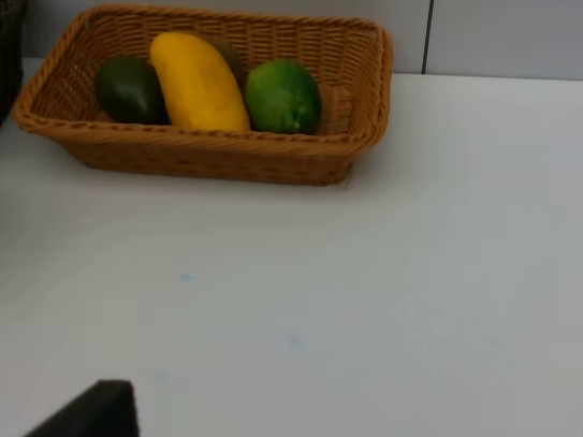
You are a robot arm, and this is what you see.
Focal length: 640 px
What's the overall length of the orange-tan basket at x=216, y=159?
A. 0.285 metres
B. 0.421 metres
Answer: A
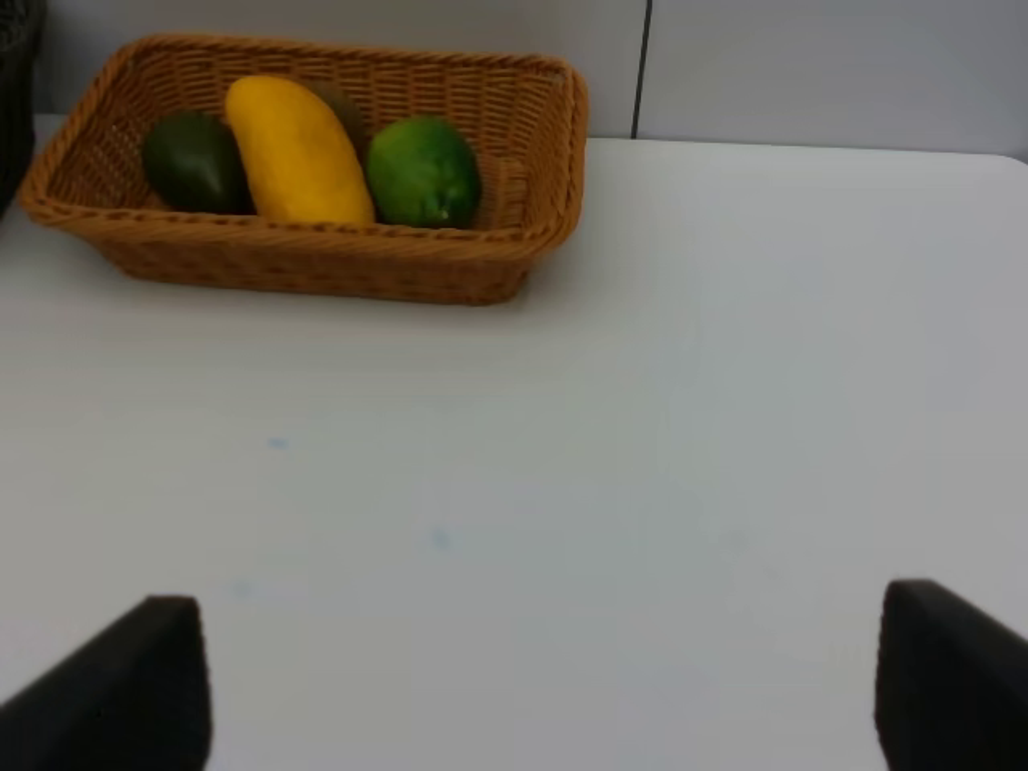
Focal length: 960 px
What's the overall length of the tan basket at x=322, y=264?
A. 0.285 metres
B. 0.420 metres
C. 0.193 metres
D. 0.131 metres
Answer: A
